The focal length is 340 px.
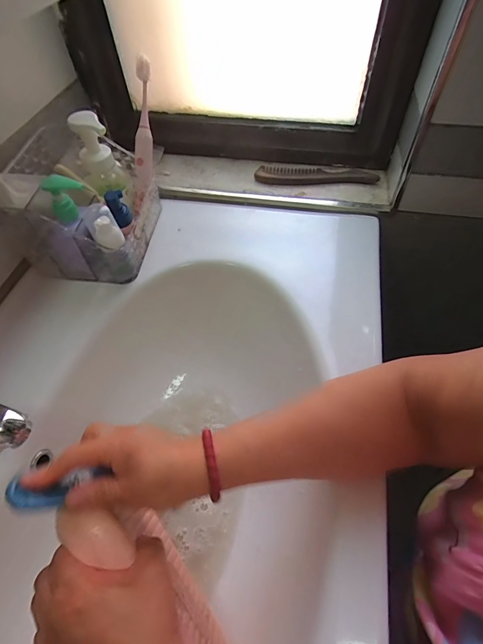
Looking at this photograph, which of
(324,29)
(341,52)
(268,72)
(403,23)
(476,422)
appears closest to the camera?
(476,422)

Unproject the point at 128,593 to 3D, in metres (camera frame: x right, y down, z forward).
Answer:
(-0.077, 0.185, 0.232)

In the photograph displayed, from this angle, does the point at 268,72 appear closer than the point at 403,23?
No

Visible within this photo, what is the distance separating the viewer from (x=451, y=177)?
455 millimetres

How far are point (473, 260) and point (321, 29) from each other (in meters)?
0.555

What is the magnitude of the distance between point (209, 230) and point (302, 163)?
22.5 centimetres

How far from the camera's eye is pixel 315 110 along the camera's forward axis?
3.643ft

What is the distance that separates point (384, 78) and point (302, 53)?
411 mm

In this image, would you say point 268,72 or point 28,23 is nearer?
point 28,23

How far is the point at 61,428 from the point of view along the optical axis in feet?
1.298

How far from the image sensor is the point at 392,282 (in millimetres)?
600

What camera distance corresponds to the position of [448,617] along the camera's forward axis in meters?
0.267

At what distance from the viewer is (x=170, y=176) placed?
23.06 inches

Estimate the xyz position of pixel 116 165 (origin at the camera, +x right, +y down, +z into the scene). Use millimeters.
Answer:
(-175, -219, 479)

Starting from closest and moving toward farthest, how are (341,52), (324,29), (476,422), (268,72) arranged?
1. (476,422)
2. (324,29)
3. (341,52)
4. (268,72)

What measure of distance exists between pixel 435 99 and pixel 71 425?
57.6 cm

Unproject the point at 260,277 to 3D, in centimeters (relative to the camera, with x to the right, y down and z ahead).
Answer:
(2.6, -6.2, 47.0)

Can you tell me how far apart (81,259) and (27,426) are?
0.231m

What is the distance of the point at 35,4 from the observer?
38.3 centimetres

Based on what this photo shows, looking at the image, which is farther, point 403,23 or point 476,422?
point 403,23

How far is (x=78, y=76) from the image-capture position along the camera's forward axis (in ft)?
1.802

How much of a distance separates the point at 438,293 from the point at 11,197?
0.641 metres

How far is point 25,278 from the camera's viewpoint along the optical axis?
0.471 m
